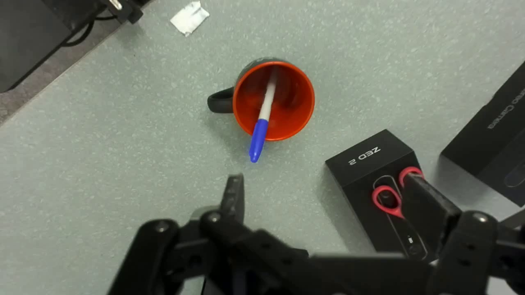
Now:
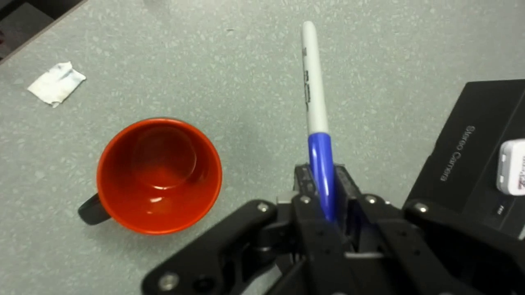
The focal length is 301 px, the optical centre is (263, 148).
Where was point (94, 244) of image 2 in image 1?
[204, 138]
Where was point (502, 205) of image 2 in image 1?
out of view
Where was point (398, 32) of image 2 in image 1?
out of view
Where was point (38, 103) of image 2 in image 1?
[176, 32]
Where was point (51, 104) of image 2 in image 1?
[184, 33]
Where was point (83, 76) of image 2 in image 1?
[208, 13]
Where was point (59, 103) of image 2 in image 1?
[190, 33]
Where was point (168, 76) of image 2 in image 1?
[269, 17]
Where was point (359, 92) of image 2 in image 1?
[430, 41]
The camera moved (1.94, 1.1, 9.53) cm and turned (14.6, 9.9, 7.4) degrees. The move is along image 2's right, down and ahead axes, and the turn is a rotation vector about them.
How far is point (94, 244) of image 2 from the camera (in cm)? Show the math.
Match in image 1: (204, 138)
Lens distortion: small
Without the rotation = (204, 138) rotated by (-14.6, -9.9, -7.4) degrees = (149, 229)
Shift in x = 149 − 94 = 55 px
Pixels from centre = 149 − 263 = -114 px
Depth = (focal length × move right − pixels from centre × move ahead) / shift = (301 × 1.94 − (-114) × 9.53) / 55 = (583.94 − (-1086.42)) / 55 = 1670.36 / 55 = 30.4 cm
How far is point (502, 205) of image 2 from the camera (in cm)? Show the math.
Match in image 1: out of view, so can't triangulate
Estimated depth ≈ 34.0 cm
